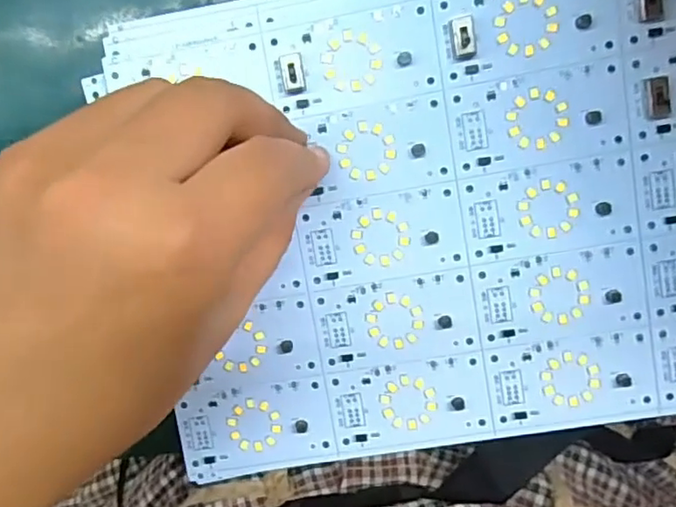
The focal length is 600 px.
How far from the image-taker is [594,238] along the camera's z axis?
0.22 m

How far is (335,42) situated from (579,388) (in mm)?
155

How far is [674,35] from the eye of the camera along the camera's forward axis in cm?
21.1

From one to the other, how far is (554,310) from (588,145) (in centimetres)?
6.0

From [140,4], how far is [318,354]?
6.96 inches

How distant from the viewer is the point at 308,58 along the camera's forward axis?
0.701 ft

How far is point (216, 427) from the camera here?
0.763 ft

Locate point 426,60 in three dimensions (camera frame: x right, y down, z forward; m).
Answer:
(0.031, -0.068, 0.213)

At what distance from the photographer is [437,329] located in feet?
0.75

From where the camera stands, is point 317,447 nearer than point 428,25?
No

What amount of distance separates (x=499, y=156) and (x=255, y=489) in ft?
0.66

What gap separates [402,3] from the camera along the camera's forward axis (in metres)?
0.21

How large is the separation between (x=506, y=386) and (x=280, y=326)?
0.09 m

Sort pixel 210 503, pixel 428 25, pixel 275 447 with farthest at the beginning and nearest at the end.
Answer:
pixel 210 503 → pixel 275 447 → pixel 428 25

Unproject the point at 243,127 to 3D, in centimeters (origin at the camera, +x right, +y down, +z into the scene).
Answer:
(-2.8, -3.7, 17.3)

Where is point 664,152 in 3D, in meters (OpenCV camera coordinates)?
(0.112, -0.035, 0.218)

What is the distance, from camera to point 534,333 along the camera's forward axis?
228mm

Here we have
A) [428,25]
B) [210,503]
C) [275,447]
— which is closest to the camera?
[428,25]

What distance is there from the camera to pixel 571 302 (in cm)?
22.6

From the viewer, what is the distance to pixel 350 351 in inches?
9.04

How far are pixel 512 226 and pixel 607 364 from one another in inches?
2.45

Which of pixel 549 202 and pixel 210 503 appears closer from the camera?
pixel 549 202

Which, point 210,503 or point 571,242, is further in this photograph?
point 210,503
